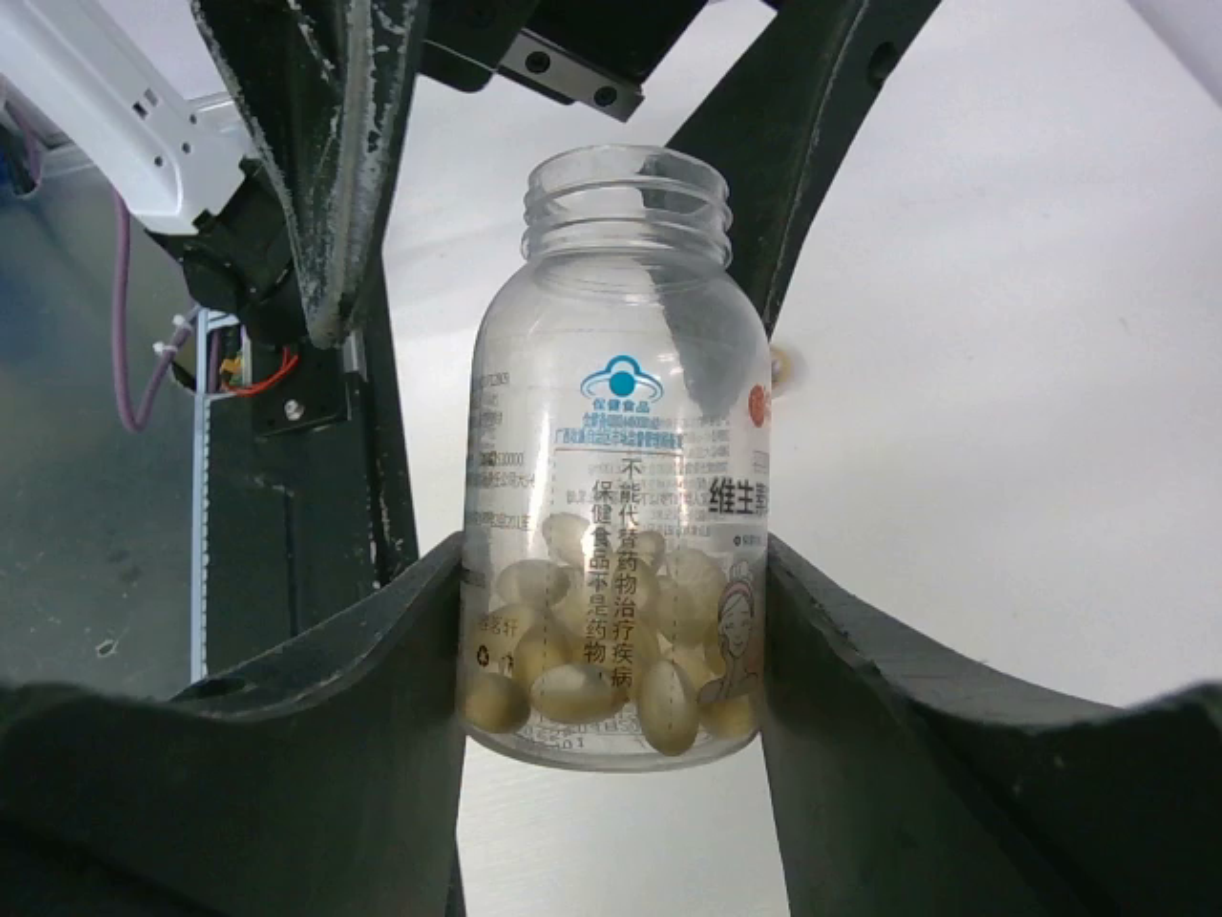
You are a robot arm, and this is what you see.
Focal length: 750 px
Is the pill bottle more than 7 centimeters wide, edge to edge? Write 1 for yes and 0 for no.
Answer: 0
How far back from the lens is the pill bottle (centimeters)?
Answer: 10.5 centimeters.
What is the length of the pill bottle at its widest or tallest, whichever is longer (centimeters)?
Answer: 9.1 centimeters.
